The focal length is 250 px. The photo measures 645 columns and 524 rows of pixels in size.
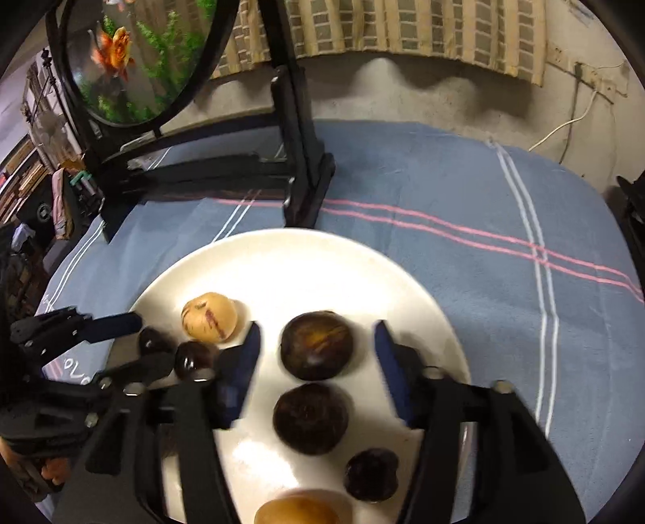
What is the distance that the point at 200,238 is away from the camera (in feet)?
0.809

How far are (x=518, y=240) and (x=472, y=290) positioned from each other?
0.075 m

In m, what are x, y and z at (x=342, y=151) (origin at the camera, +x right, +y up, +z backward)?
(0.028, 0.140, -0.289)

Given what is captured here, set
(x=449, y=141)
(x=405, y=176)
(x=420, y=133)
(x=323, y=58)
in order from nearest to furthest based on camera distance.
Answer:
(x=405, y=176), (x=449, y=141), (x=420, y=133), (x=323, y=58)

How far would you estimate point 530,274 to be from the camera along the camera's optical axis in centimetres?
14.4

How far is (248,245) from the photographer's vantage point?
189 mm

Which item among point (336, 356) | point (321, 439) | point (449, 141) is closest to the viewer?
point (321, 439)

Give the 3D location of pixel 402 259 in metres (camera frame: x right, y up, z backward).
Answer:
(0.063, 0.003, -0.181)

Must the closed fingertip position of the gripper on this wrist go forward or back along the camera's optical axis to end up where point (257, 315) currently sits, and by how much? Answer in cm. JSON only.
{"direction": "forward", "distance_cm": 4.5}

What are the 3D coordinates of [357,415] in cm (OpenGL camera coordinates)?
(2.2, -8.9, -12.4)

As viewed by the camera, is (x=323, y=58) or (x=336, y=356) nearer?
(x=336, y=356)

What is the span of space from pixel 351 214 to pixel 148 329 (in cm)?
19.8

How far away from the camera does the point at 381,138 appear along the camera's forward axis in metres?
0.292

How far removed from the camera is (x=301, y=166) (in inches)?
7.76

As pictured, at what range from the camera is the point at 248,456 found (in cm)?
11.6

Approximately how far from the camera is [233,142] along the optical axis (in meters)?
0.367

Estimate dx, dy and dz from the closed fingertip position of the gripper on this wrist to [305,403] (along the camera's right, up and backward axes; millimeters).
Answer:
(-9, -38, 12)

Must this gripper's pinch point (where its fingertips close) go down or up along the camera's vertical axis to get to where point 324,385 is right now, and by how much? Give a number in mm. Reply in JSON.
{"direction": "down", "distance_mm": 34}

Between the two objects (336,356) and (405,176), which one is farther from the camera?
(405,176)

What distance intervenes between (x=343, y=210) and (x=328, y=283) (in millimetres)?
87

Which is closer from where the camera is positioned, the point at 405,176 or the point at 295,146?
the point at 295,146

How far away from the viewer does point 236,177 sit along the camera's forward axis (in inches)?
9.43

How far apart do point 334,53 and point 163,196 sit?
56.5 centimetres

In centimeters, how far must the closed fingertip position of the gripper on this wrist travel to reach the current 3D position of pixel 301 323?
1.8

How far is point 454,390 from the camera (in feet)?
0.210

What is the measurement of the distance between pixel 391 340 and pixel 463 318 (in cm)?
8.1

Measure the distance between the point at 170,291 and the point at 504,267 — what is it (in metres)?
0.271
